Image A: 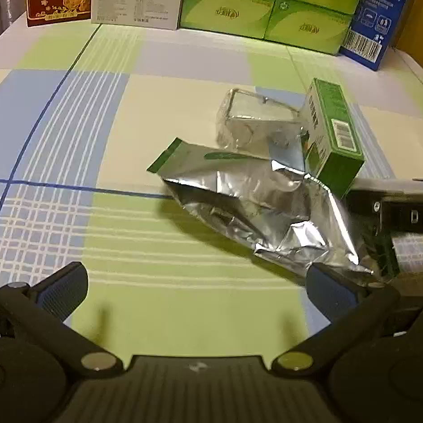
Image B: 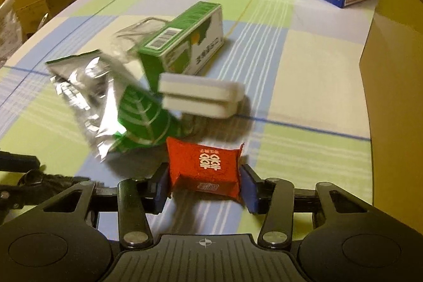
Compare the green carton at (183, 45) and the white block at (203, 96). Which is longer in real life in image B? the green carton
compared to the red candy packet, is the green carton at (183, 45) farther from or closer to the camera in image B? farther
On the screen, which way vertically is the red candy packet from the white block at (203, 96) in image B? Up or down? down
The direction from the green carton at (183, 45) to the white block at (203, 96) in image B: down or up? down
